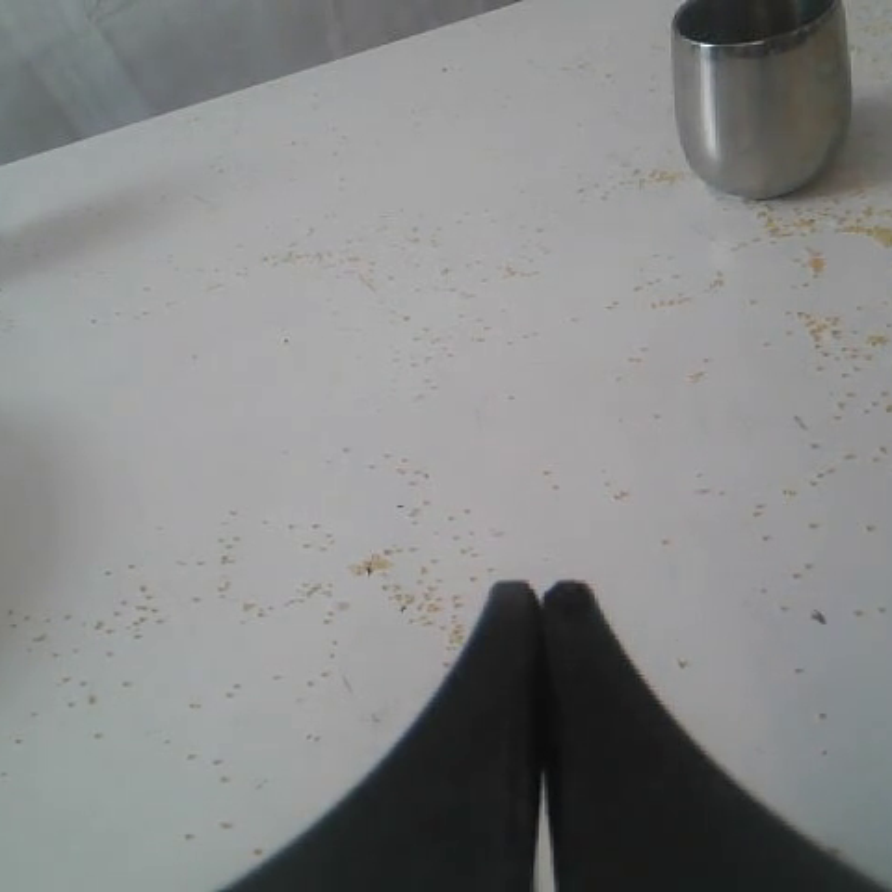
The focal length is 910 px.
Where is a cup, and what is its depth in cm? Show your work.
Pixel: (762, 65)
Opposite edges: (675, 99), (850, 99)
Span in the image = 850 - 675 = 175 px
Physical span ≈ 7.1 cm
Depth = focal length × physical span / span in the image = 910 × 7.1 / 175 = 36.9 cm
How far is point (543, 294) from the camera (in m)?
0.400
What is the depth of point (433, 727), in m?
0.082
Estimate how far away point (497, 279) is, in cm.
41.7
